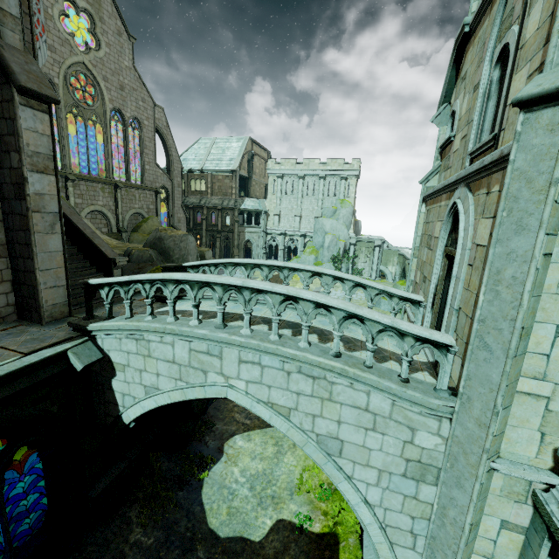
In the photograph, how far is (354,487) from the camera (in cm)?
593

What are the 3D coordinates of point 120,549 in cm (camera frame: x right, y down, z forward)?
(-438, 743, 768)

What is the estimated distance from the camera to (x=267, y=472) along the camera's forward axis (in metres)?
10.7

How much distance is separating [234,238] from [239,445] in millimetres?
34463

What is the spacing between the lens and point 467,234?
5.71 metres

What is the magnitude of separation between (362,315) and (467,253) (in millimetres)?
2544

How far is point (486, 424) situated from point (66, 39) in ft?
114

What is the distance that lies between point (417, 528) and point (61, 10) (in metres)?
36.7

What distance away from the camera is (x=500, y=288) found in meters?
4.11

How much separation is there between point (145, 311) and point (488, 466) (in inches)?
378

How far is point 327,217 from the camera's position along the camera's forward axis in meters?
41.2

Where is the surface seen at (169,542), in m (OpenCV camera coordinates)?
(-3.18, 7.65, 8.12)

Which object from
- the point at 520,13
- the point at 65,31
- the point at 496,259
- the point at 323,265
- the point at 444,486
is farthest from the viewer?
the point at 323,265

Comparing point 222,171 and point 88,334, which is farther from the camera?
point 222,171

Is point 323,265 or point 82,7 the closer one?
point 82,7

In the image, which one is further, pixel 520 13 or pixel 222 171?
pixel 222 171

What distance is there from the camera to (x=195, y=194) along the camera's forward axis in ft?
149

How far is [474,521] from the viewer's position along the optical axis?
4.91 metres

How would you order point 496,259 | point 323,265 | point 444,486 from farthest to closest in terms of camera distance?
point 323,265 > point 444,486 > point 496,259

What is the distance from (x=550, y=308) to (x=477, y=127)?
5.06 metres

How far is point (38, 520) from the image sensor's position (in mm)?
7641

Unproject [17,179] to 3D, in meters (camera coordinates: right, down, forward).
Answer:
(-6.75, -2.57, 7.18)

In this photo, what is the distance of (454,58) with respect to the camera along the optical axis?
8.98 m
